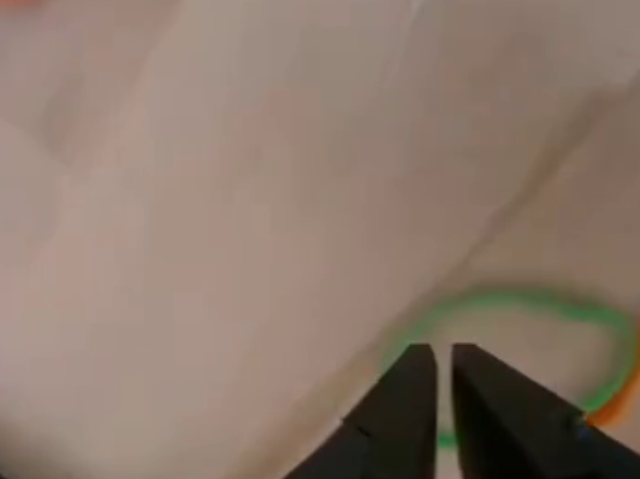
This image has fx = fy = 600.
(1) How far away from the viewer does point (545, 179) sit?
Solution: 5.5 inches.
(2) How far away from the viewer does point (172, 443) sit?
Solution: 7.5 inches.
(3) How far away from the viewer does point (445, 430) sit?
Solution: 6.6 inches.
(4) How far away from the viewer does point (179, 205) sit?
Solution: 6.5 inches.
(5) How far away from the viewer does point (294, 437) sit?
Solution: 7.1 inches.
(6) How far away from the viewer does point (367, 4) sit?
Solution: 5.4 inches.
